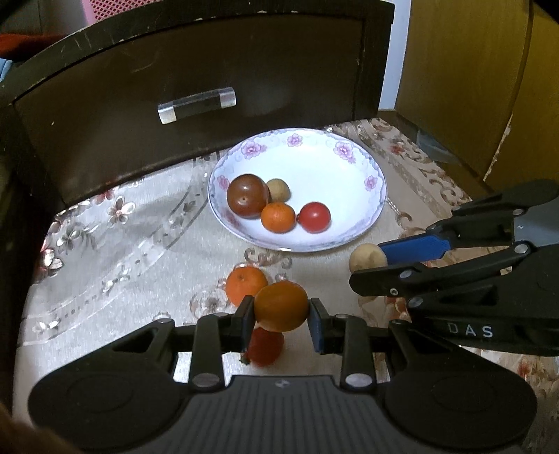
Would a line sliding down from the top of the photo reach the dark red tomato seen at (313, 216) before the orange fruit seen at (282, 303)? Yes.
Which would a tape measure from the camera show a smaller reading for, the dark red tomato seen at (313, 216) or the orange fruit seen at (282, 303)? The orange fruit.
